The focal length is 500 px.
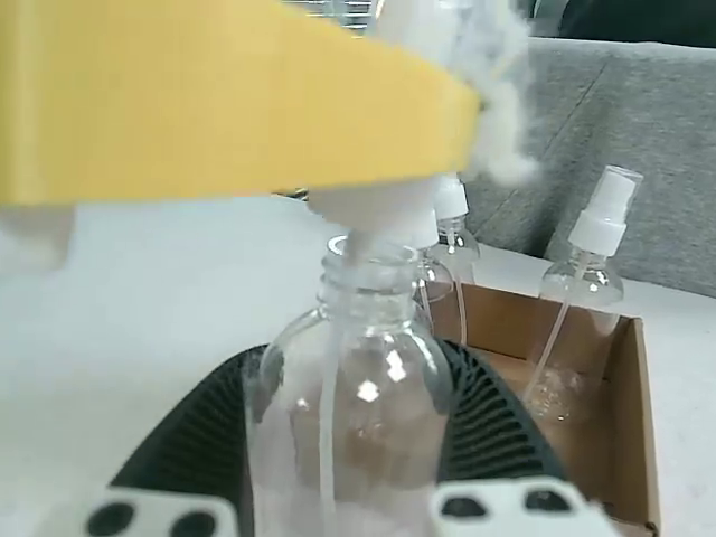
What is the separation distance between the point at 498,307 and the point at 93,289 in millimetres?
382

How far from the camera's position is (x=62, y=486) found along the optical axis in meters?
0.284

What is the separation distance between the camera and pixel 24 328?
430mm

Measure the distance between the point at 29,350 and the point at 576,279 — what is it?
41.1 cm

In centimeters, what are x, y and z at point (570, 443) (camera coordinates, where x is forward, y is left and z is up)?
(32.6, -12.9, -11.2)

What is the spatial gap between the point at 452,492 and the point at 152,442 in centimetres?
5.1

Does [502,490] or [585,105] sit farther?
[585,105]

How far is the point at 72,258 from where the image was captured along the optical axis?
0.548 metres

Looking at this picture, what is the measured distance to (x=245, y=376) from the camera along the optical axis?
0.111 m

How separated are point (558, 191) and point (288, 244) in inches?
11.98

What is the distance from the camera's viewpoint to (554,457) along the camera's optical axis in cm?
8.5

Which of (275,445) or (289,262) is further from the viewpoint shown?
(289,262)

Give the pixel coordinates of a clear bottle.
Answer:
(349, 403)

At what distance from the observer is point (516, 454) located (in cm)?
8.6

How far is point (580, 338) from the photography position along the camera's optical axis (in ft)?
1.047

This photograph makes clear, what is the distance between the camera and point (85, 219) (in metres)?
0.645

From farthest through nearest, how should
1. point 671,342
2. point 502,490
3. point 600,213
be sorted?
1. point 671,342
2. point 600,213
3. point 502,490

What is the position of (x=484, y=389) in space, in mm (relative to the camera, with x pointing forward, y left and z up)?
(105, -24, -25)
